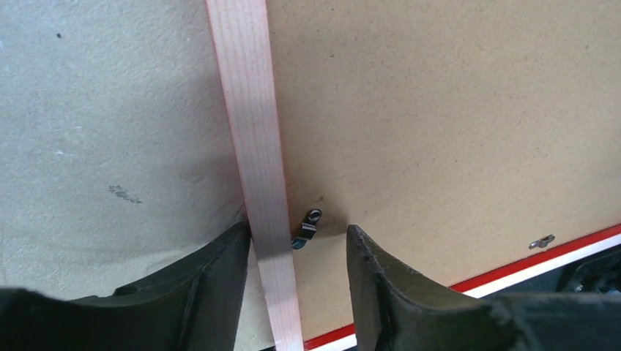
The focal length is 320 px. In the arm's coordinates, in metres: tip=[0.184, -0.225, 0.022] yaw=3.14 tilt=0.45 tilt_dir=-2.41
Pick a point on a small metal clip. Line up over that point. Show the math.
Small metal clip: at (307, 230)
Going straight down, the gripper lands at: (293, 218)
Offset right in the picture ~ 0.006 m
Offset up in the picture ~ -0.008 m
Picture right, in the arm's axes = (cos(yaw), sin(yaw)) = (cos(3.14), sin(3.14)) = (-1.000, 0.002)
Picture up, in the arm's axes = (-sin(yaw), cos(yaw)) = (-0.002, -1.000)
Move = offset right * picture right + offset up * picture up = 0.006 * (-1.000, 0.002) + (-0.008) * (-0.002, -1.000) = (-0.006, 0.008) m
Goal = tip + move = (0.184, -0.225) + (-0.006, 0.008) = (0.178, -0.217) m
Distance to move = sqrt((-0.006)**2 + 0.008**2) = 0.010 m
Lined up already (within 0.02 m)? 0.010 < 0.02, so yes
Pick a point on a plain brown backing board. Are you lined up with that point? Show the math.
Plain brown backing board: at (449, 98)
Going straight down, the gripper lands at: (293, 218)
Offset right in the picture ~ 0.078 m
Offset up in the picture ~ 0.053 m
Picture right, in the arm's axes = (cos(yaw), sin(yaw)) = (cos(3.14), sin(3.14)) = (-1.000, 0.002)
Picture up, in the arm's axes = (-sin(yaw), cos(yaw)) = (-0.002, -1.000)
Move = offset right * picture right + offset up * picture up = 0.078 * (-1.000, 0.002) + 0.053 * (-0.002, -1.000) = (-0.078, -0.053) m
Goal = tip + move = (0.184, -0.225) + (-0.078, -0.053) = (0.106, -0.278) m
Distance to move = sqrt((-0.078)**2 + (-0.053)**2) = 0.094 m
Lined up (within 0.02 m)? 0.094 >= 0.02, so no
